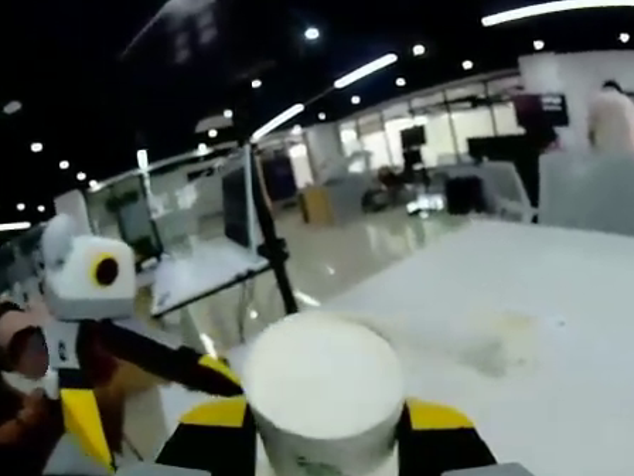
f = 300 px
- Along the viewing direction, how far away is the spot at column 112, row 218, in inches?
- I'd say 195.2 in.
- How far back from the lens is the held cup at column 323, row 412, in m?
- Looks like 0.073 m.
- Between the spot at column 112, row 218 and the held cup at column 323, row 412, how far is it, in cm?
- They're about 636.0 cm apart.
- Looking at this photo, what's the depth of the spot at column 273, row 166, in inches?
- Maybe 221.1 in.
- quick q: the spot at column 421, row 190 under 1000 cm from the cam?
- yes
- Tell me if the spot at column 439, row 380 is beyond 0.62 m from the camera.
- no
